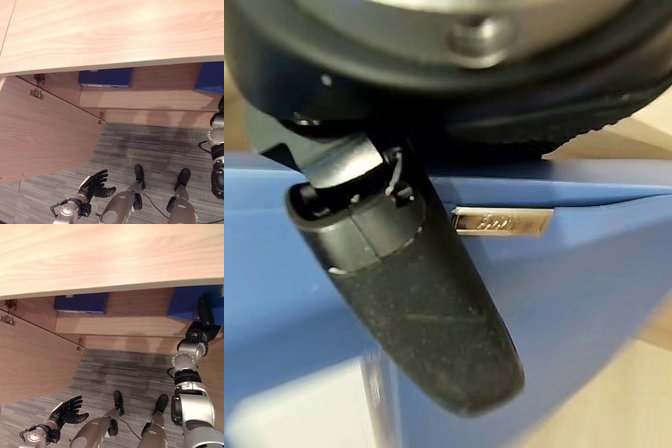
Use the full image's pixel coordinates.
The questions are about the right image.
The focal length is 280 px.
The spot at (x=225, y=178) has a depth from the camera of six centimetres.
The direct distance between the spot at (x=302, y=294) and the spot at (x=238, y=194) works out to three centimetres.
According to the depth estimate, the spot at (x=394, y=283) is six centimetres from the camera.
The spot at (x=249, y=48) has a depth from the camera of four centimetres.
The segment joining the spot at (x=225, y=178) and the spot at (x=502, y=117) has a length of six centimetres.
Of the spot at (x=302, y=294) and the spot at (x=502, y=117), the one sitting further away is the spot at (x=302, y=294).
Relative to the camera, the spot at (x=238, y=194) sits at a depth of six centimetres.
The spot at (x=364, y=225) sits six centimetres from the camera.
